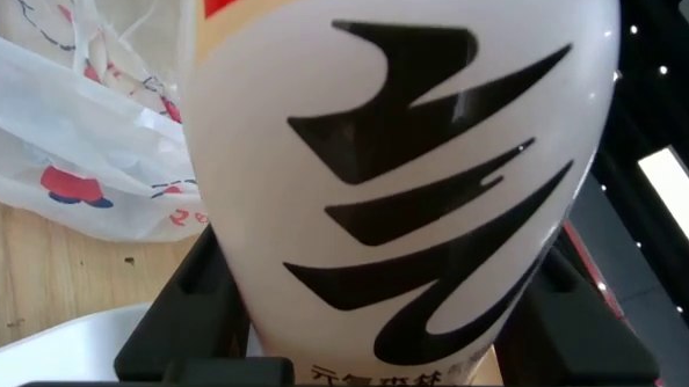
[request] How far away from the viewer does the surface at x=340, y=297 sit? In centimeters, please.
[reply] About 6.6 centimeters.
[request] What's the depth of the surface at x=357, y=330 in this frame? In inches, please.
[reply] About 2.8 inches.
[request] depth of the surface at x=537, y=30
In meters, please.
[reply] About 0.049 meters.
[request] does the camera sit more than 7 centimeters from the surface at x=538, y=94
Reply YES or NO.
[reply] NO.
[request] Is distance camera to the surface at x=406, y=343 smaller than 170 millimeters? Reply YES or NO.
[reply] YES.
